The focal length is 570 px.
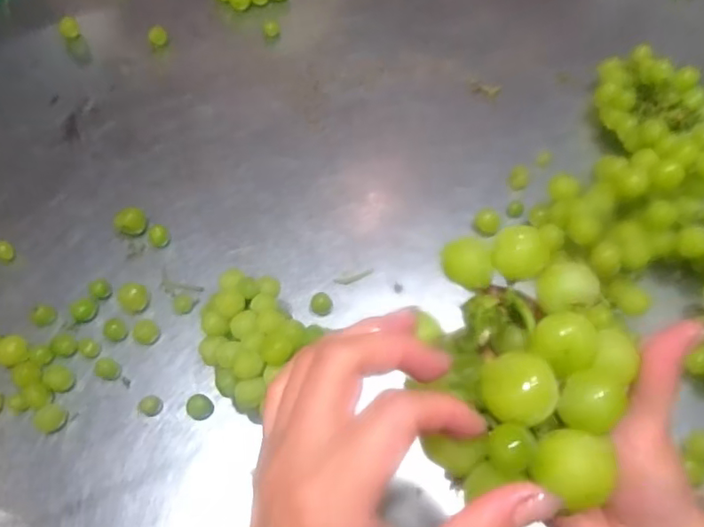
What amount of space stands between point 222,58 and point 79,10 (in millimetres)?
217

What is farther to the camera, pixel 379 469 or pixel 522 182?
pixel 522 182

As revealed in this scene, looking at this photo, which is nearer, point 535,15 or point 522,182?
point 522,182

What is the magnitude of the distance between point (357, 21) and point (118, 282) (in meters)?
0.448

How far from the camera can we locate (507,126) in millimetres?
677

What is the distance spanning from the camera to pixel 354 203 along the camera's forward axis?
0.630m

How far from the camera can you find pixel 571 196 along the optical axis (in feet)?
1.818

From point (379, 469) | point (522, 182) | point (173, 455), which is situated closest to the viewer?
point (379, 469)

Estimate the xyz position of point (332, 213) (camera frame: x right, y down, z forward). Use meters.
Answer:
(-0.022, -0.053, 0.621)

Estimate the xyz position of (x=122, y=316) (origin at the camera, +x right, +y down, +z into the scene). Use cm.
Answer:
(-22.9, 5.3, 56.1)

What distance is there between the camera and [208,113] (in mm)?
691

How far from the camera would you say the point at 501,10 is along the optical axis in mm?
767

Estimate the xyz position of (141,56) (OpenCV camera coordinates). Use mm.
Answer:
(-264, -257, 733)

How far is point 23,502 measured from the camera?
479 millimetres

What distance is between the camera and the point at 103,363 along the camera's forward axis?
0.542 meters

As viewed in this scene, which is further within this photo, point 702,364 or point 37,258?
point 37,258

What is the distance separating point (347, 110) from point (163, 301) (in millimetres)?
310

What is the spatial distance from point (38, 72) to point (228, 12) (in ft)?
0.821

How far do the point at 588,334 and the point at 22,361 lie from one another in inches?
20.35

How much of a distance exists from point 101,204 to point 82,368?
0.188 metres

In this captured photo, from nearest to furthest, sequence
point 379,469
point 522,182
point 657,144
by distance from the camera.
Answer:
point 379,469, point 657,144, point 522,182

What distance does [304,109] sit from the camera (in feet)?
2.257

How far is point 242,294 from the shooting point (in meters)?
0.495
